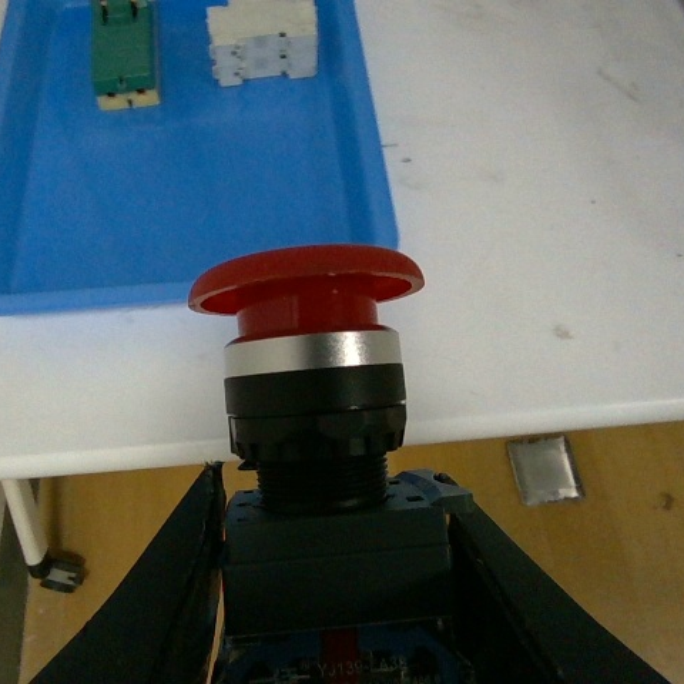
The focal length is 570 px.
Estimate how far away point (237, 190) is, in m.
0.393
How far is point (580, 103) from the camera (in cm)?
42.1
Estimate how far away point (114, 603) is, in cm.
6.8
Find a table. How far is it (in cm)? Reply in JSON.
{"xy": [553, 214], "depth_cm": 37.9}
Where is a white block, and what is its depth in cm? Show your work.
Position in the image: (264, 37)
Opposite edges: (210, 43), (317, 43)
Span in pixels = 317 - 210 = 107 px
Physical span ≈ 7.8 cm
Depth = focal length × physical span / span in pixels = 570 × 7.8 / 107 = 41.6 cm
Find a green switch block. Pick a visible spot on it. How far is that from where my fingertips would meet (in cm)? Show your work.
Where the fingertips would meet: pixel (317, 470), depth ≈ 10.2 cm
Green switch block: pixel (123, 54), depth ≈ 41.9 cm
Forward = object depth - fingertip depth = 41.9 - 10.2 = 31.7 cm
Right of the fingertips ≈ -11.6 cm
Down from the fingertips ≈ -24.1 cm
Total distance = √(forward² + right² + down²) = √(31.7² + (-11.6)² + (-24.1)²) = 41.5 cm
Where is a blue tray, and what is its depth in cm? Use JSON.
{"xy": [170, 200], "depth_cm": 39.3}
